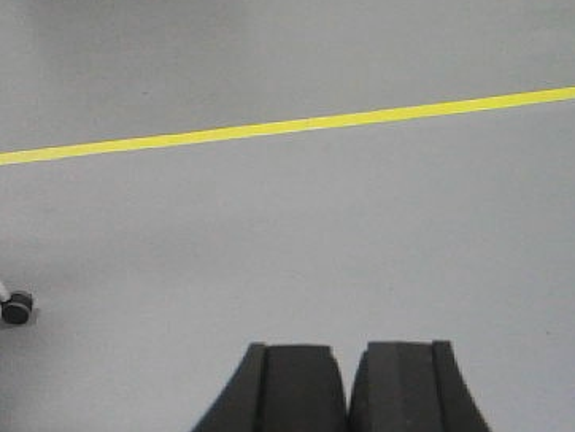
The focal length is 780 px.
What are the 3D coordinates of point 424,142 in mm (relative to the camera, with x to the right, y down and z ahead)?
(317, -171, 1798)

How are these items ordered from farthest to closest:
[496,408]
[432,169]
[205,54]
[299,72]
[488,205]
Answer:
[205,54] > [299,72] > [432,169] > [488,205] > [496,408]

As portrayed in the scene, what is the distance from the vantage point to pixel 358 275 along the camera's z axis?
147.8cm

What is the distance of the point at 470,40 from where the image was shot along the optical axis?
7.115 ft

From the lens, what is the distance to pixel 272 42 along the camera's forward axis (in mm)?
2371

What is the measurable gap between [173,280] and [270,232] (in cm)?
21.8

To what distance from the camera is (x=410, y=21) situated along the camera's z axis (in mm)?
2335

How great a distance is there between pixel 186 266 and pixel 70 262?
0.835ft

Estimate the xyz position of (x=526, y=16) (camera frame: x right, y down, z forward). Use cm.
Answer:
(69.4, -58.0, 223.6)

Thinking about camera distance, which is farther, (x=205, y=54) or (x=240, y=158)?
(x=205, y=54)

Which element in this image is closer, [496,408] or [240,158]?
[496,408]

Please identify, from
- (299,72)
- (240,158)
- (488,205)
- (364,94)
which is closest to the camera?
(488,205)

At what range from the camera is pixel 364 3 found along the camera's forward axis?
8.151 ft

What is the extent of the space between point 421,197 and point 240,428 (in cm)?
155.4

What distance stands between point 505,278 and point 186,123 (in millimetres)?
990

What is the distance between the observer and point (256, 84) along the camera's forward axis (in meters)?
2.166

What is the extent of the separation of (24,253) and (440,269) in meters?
0.877

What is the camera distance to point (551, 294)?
1.351m

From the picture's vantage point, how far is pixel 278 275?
1518 mm

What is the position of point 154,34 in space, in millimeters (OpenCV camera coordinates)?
(-423, -583, 2554)

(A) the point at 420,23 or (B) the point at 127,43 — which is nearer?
(A) the point at 420,23

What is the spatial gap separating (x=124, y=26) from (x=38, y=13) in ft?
1.305

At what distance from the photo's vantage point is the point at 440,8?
2.365m
